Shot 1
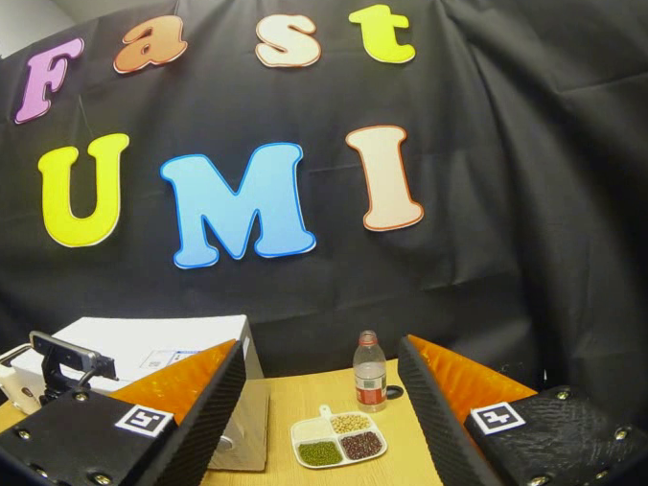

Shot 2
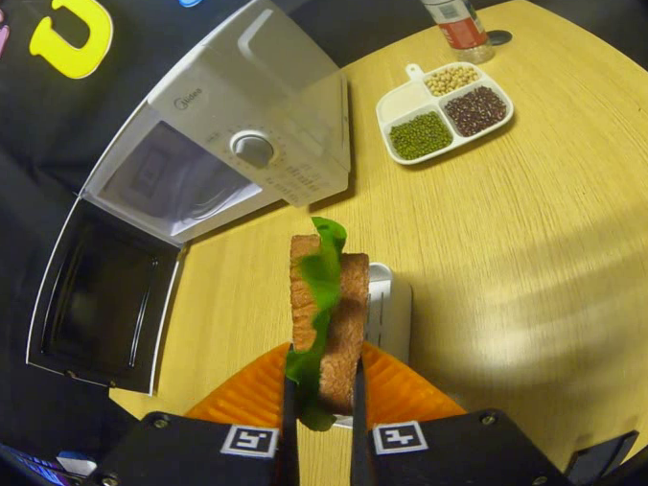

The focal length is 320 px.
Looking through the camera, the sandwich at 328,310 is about 11.8 centimeters away.
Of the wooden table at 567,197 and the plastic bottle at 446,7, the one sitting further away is the plastic bottle.
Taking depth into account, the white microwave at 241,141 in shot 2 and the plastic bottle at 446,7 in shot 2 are 28.7 centimeters apart.
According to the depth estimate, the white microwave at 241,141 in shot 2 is 26.7 centimeters from the camera.
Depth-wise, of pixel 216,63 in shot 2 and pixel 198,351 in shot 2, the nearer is pixel 216,63 in shot 2.
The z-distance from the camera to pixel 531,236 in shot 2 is 20.4 centimeters.
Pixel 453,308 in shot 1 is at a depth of 77.8 centimeters.
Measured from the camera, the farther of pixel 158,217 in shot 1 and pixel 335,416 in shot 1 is pixel 158,217 in shot 1.
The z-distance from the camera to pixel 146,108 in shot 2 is 25.3 centimeters.
